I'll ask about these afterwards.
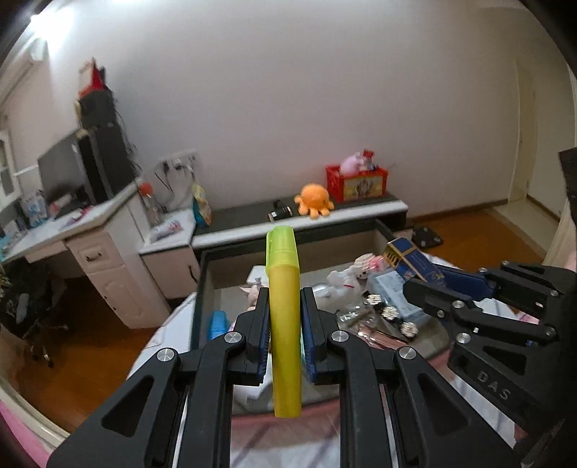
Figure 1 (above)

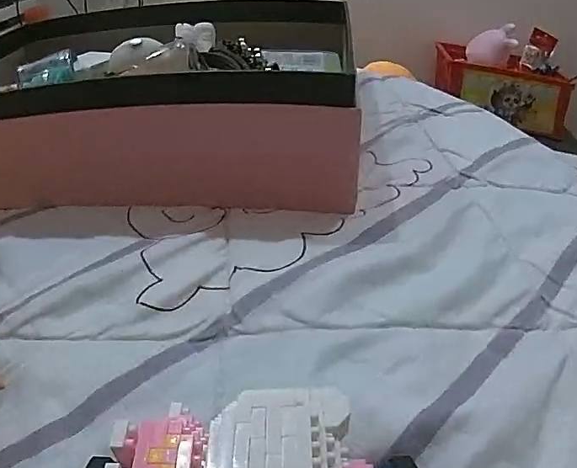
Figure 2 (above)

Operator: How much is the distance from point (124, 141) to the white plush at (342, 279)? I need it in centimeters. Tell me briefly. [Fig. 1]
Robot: Roughly 130 centimeters.
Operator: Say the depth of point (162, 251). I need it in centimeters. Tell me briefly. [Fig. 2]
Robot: Roughly 18 centimeters.
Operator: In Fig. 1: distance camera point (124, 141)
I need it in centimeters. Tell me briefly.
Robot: Its depth is about 92 centimeters.
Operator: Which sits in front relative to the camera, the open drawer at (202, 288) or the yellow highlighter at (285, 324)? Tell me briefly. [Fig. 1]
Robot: the yellow highlighter
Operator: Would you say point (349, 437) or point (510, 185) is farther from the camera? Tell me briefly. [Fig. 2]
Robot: Point (510, 185), by depth.
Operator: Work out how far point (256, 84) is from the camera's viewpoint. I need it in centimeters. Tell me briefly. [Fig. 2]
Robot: Roughly 19 centimeters from the viewpoint.
